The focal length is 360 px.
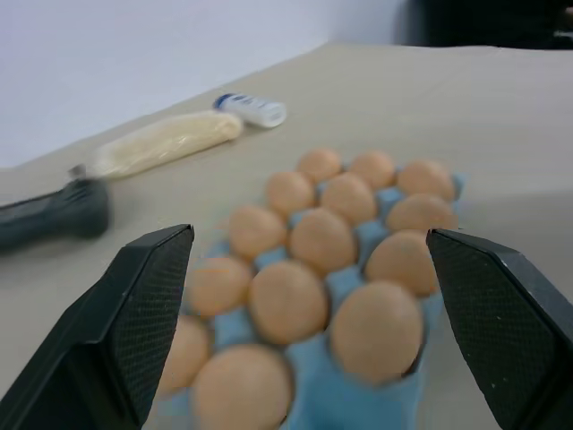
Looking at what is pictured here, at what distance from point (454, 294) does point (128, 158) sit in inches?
17.45

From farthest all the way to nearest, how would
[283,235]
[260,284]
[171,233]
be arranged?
[283,235]
[260,284]
[171,233]

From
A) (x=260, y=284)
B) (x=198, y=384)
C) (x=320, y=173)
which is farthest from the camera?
(x=320, y=173)

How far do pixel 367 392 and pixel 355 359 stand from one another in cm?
1.5

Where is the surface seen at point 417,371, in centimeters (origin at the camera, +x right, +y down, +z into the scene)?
(5.7, 6.7, 14.9)

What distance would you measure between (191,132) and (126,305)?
1.403ft

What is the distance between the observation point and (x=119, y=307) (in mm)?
61

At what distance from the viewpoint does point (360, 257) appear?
0.216 metres

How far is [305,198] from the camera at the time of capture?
0.262 m

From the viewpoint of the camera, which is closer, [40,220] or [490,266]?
[490,266]

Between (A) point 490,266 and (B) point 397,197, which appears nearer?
(A) point 490,266

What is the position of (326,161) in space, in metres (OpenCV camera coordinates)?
(0.035, -0.046, 0.299)

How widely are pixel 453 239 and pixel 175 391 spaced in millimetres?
138

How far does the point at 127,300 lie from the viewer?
6.3 cm

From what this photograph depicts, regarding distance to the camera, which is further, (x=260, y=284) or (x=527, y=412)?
(x=260, y=284)

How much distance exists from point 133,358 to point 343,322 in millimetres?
110

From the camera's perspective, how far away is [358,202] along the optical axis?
0.240 metres

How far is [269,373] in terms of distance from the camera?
6.00 inches

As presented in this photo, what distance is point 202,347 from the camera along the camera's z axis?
0.562ft

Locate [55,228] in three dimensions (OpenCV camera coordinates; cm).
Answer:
(-22.3, 1.3, 33.8)

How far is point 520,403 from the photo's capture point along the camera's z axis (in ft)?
0.211

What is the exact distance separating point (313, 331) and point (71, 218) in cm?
27.1

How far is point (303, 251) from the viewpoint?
20.8 cm
